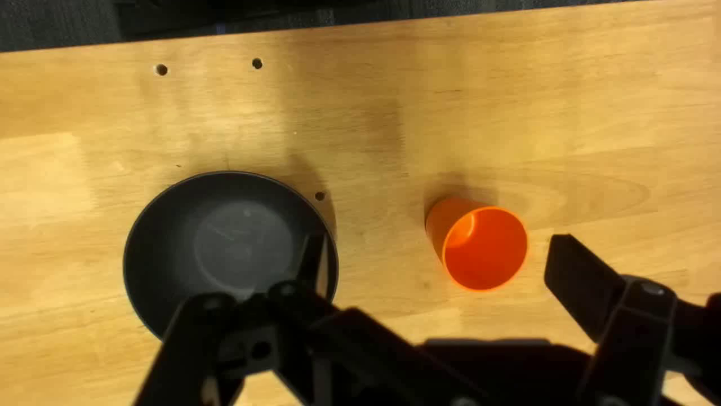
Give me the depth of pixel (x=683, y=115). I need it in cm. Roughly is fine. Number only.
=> 44
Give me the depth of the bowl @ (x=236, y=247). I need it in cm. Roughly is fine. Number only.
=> 40
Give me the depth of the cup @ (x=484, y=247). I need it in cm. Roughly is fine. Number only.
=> 40
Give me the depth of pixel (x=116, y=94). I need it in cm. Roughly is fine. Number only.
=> 36
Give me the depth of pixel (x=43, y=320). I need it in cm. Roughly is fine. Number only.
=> 40
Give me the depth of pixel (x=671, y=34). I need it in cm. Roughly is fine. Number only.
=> 41
